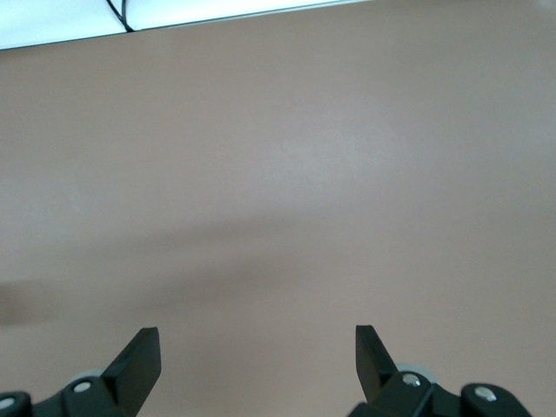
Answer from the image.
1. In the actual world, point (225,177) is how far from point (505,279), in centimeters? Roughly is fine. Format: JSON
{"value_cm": 53}
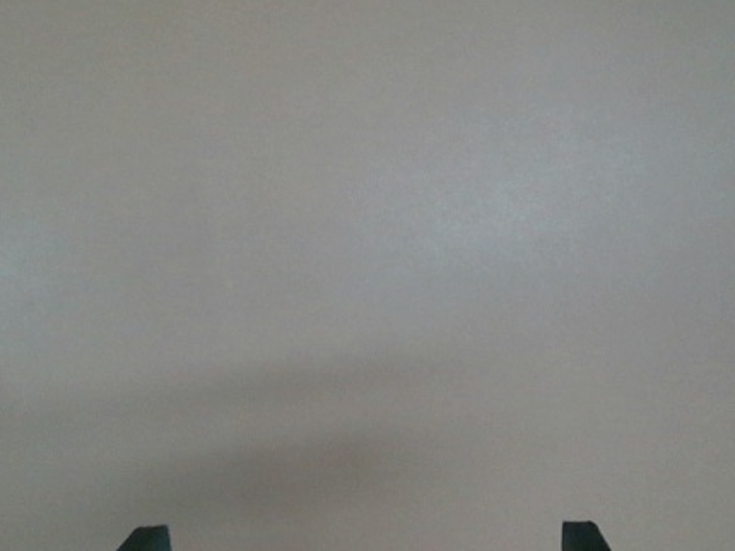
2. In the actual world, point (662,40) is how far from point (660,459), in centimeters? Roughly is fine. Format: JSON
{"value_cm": 38}
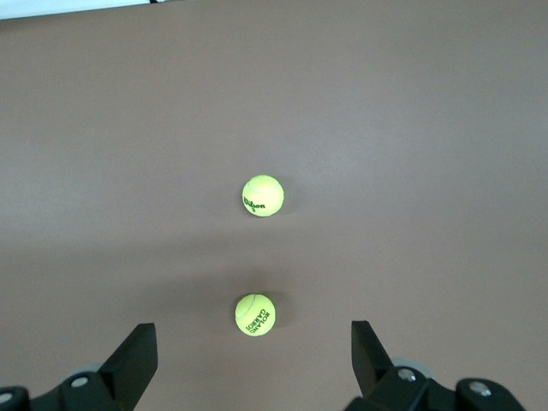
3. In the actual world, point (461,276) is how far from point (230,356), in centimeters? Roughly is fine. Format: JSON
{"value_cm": 43}
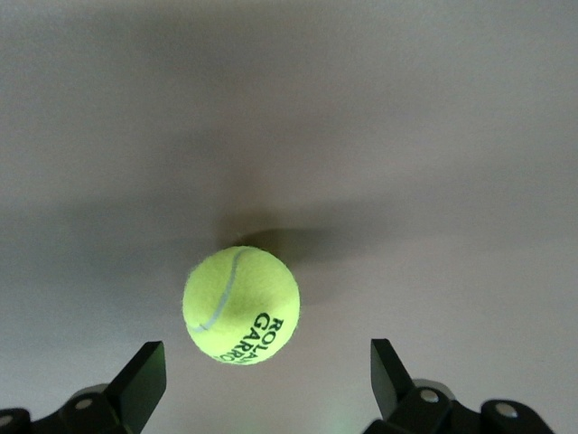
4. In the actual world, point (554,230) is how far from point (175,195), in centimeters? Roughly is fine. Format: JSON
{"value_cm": 23}
